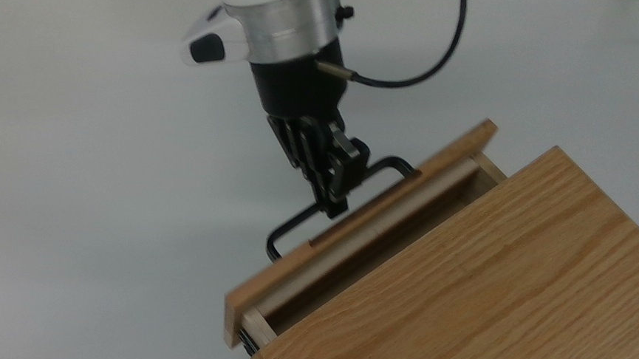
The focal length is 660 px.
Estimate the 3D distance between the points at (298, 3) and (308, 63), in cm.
5.2
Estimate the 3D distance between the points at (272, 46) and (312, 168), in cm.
13.0
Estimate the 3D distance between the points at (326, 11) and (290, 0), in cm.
3.3
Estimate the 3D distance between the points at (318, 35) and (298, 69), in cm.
3.1
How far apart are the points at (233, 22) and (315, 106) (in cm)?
9.3
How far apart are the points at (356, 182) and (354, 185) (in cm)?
0.5
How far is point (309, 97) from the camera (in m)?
0.526
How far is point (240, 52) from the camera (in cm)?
51.5
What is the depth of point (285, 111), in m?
0.538
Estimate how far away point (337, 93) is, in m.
0.534
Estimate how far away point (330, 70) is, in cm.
52.2
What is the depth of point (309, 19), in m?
0.485
